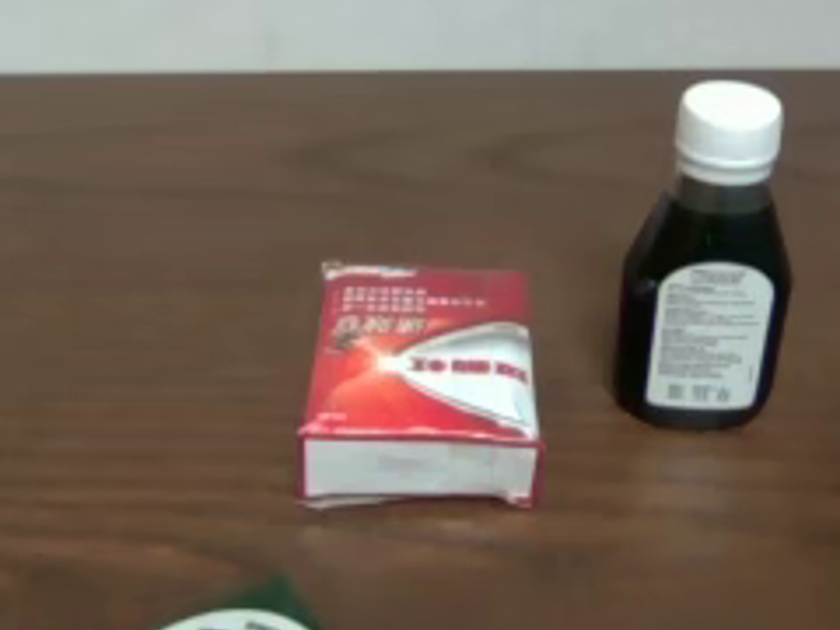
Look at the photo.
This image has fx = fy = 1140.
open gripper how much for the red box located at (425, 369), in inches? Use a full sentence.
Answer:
The red box located at (425, 369) has a width of 2.6 in.
